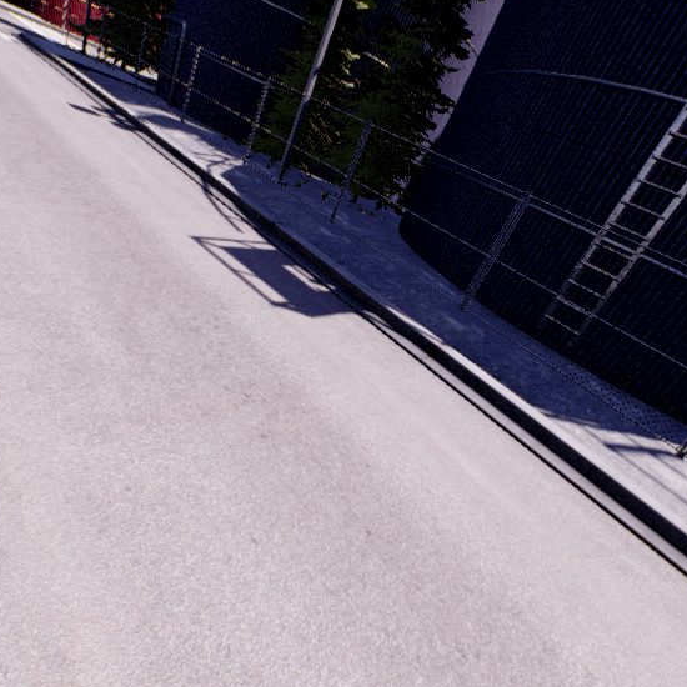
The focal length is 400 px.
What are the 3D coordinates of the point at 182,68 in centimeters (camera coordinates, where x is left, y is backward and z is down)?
(832, -2049, -1438)

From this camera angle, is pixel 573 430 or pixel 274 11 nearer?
pixel 573 430

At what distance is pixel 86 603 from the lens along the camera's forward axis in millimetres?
2333

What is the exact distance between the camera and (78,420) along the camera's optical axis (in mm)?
3265

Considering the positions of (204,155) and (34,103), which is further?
(204,155)

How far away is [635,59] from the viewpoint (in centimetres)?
850

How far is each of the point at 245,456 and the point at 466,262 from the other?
33.1 ft

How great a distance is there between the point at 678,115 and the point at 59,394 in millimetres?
11493

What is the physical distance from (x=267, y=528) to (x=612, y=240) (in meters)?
10.0

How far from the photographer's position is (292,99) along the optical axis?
1656cm

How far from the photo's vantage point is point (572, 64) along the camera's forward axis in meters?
9.54

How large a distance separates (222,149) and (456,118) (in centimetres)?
937

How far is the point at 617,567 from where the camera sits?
4.29m

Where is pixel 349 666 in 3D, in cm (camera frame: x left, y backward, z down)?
(-4, -256, 197)

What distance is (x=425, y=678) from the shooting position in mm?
2664

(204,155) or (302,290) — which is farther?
(204,155)

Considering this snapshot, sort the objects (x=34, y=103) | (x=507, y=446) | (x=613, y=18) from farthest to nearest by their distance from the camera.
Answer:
(x=34, y=103), (x=613, y=18), (x=507, y=446)

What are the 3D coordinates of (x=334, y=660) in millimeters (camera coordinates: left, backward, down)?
(49, -2557, 1930)

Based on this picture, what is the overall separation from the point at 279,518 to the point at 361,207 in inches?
657

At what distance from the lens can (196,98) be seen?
20.3 metres

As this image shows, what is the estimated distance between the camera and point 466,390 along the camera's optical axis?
6.33 m

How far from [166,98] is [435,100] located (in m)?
15.0

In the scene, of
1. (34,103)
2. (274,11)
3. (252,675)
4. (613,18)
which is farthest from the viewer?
(274,11)
